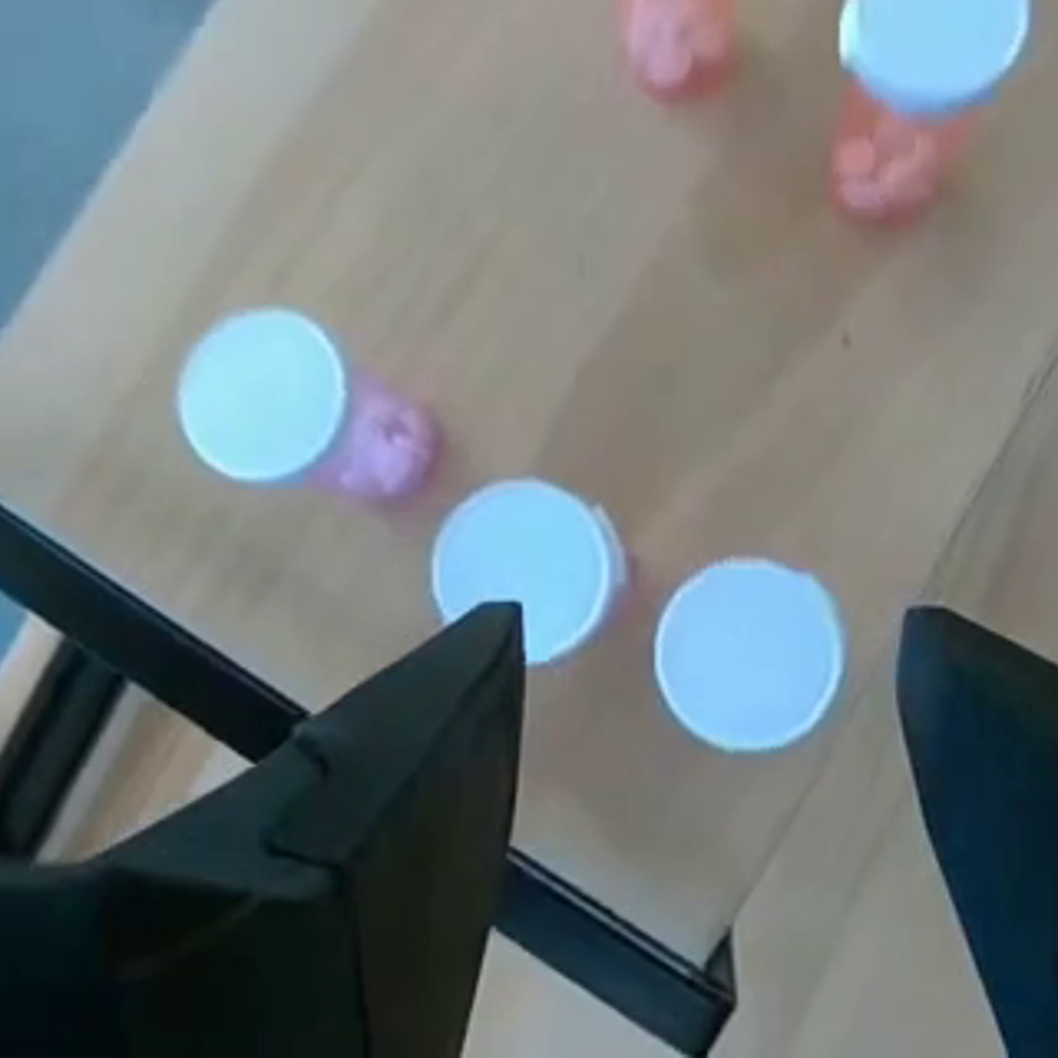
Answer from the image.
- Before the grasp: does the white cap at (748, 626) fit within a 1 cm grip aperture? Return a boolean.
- False
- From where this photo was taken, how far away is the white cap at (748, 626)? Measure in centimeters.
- 15.0 cm
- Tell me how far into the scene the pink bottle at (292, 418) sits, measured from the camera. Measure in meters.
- 0.159 m
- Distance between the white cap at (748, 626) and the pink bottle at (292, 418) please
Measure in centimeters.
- 7.3 cm
